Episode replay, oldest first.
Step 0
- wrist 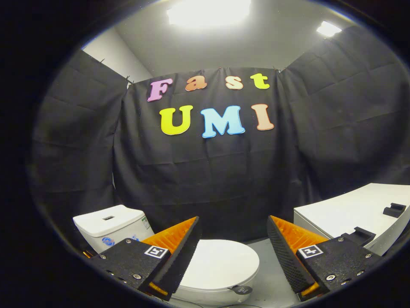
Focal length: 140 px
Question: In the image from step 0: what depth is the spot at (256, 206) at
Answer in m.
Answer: 1.084

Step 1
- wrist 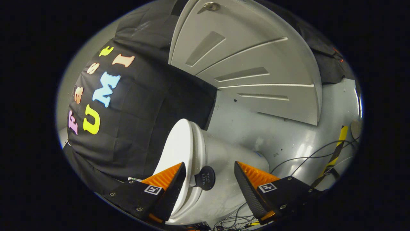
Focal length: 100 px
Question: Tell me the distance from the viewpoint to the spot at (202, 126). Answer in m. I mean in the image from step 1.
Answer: 1.223

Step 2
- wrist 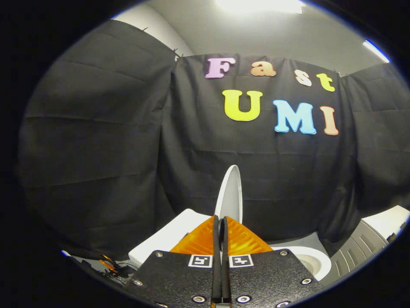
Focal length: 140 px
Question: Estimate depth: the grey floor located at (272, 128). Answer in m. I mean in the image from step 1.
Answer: 0.569

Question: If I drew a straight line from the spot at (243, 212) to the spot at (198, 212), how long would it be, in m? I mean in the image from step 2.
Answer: 0.369

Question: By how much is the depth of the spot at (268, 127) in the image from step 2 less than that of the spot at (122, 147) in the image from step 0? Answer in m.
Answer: 0.230

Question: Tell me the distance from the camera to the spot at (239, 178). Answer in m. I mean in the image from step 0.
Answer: 1.118

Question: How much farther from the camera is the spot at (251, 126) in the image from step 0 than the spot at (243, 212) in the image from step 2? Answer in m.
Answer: 0.214

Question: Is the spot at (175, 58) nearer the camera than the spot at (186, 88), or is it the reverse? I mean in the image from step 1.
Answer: spot at (175, 58)

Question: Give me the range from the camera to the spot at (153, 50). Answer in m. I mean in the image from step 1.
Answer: 0.780

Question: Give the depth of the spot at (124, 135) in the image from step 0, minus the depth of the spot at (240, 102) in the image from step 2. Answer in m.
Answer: 0.194

